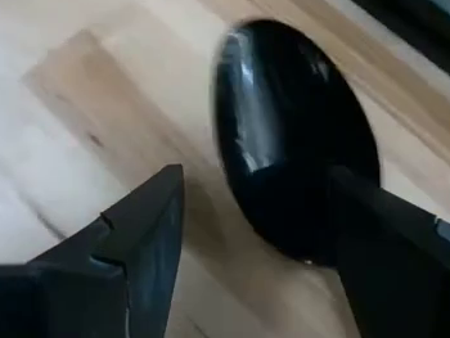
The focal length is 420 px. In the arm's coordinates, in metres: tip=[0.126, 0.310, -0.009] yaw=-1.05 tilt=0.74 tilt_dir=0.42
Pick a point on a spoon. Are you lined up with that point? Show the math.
Spoon: at (293, 136)
Spot straight below the gripper: (262, 188)
Gap right in the picture: about 0.009 m
Gap up in the picture: about 0.014 m
Picture right, in the arm's axes = (cos(yaw), sin(yaw)) = (cos(-1.05), sin(-1.05)) = (0.498, -0.867)
Picture up, in the arm's axes = (-sin(yaw), cos(yaw)) = (0.867, 0.498)
Move = gap right * picture right + gap up * picture up = 0.009 * (0.498, -0.867) + 0.014 * (0.867, 0.498) = (0.017, -0.001) m
New position = tip + move = (0.126, 0.310) + (0.017, -0.001) = (0.143, 0.309) m
Length of the move = sqrt(0.017^2 + (-0.001)^2) = 0.017 m
Lined up (within 0.02 m)? 0.017 < 0.02, so yes
